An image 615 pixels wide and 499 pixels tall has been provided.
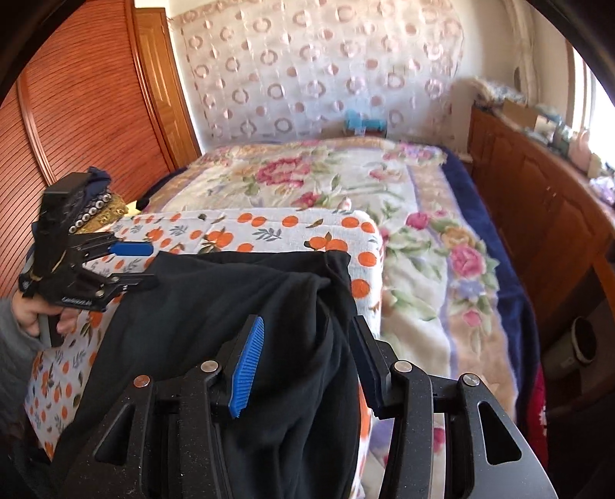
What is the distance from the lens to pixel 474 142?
4.338 feet

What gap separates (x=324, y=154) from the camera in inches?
41.18

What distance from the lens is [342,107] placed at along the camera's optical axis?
5.162 feet

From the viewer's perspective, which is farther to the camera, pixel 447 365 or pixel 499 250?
pixel 499 250

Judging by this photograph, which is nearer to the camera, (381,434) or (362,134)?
(381,434)

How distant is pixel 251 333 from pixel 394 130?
6.352 feet

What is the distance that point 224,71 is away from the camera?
143.1 cm

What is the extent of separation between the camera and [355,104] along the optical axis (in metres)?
1.528

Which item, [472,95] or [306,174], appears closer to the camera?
[306,174]

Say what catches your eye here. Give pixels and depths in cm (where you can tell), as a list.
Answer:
- slatted wooden door (84, 114)
- orange-print cloth (268, 230)
- black garment (230, 291): 17.3 cm
- floral blanket (423, 238): 59.1 cm

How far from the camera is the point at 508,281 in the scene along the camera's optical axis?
1.489 ft

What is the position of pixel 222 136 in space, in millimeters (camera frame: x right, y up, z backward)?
(-786, 1159, -1922)

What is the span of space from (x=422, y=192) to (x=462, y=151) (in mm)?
1313

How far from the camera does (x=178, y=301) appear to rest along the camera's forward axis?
6.74 inches

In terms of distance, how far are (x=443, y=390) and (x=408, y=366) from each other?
1.7 centimetres

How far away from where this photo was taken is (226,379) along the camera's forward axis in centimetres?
7.0

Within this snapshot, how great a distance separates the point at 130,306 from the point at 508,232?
1.590 meters

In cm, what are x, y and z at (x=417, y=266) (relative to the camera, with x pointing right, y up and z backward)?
(26.6, -1.6, -52.7)
